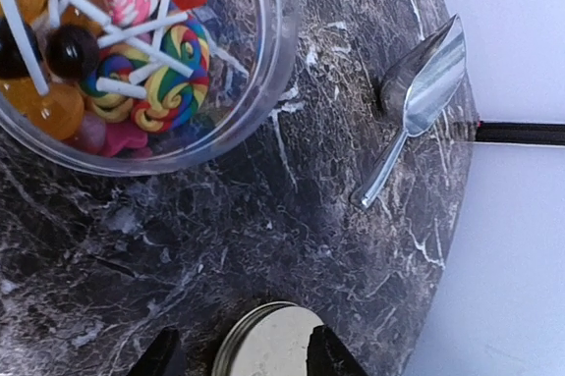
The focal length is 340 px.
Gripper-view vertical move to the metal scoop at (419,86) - up
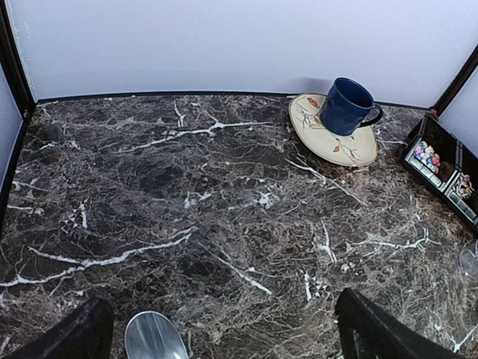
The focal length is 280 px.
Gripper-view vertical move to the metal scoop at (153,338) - down
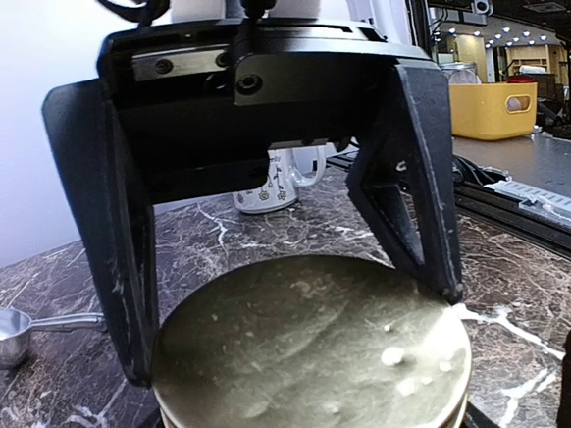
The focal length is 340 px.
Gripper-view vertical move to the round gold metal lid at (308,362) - up
